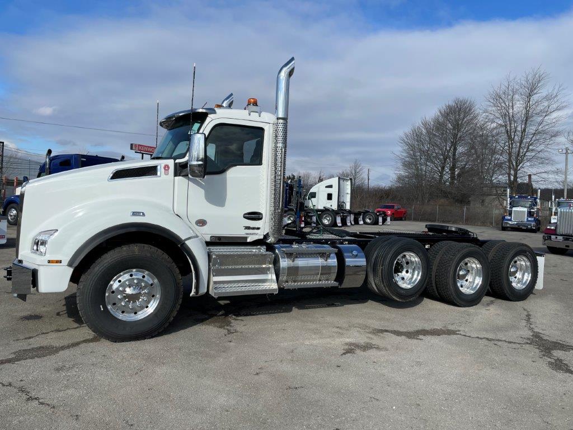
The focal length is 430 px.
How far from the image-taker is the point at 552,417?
11.9 feet

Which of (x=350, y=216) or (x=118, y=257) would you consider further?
(x=350, y=216)

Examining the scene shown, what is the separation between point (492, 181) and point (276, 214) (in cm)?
4490

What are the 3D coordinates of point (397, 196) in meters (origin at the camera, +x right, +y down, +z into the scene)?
(13.90, -2.35, 54.25)

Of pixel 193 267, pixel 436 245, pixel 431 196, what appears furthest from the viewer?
pixel 431 196

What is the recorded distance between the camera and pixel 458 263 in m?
7.03

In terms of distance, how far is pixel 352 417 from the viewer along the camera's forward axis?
3.49m

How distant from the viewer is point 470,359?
4.91 metres

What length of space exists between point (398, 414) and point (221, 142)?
3874mm

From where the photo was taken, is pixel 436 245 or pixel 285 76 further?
pixel 436 245

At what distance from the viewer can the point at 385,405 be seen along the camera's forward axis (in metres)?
3.71

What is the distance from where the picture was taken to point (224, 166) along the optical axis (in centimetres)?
580

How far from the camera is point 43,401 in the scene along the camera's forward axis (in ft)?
11.7

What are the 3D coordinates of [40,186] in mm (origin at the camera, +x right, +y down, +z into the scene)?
(-2859, -334, 5027)

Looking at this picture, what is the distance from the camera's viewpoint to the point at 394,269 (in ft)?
22.3

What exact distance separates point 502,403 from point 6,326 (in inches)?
223

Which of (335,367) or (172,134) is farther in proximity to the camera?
(172,134)

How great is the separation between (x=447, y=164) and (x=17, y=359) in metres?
51.4

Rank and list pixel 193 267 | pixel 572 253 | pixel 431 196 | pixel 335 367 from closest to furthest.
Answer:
1. pixel 335 367
2. pixel 193 267
3. pixel 572 253
4. pixel 431 196

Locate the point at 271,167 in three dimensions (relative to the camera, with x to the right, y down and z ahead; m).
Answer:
(-0.21, -0.67, 6.05)

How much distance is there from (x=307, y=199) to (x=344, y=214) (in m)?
18.4

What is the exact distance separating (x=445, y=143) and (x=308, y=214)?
45058mm

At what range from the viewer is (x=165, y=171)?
5.52 metres
